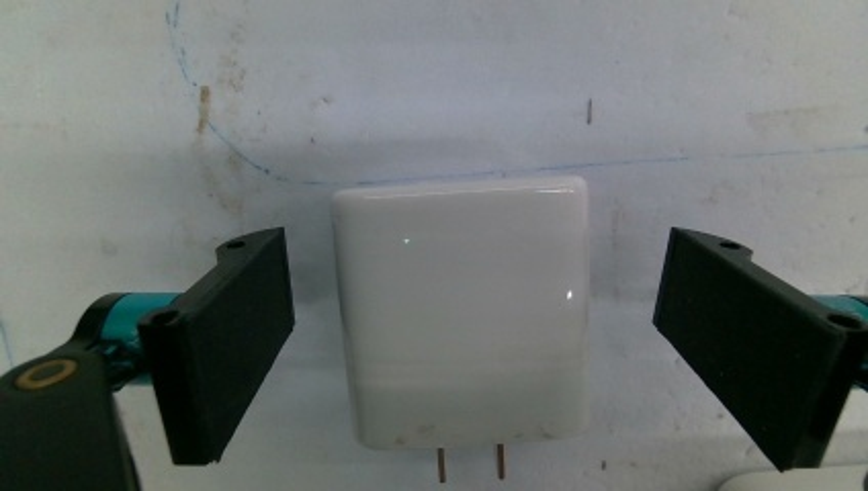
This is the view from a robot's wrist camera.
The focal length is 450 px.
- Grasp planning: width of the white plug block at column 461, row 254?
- About 1.7 inches.
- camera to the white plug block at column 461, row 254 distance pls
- About 3.0 inches.
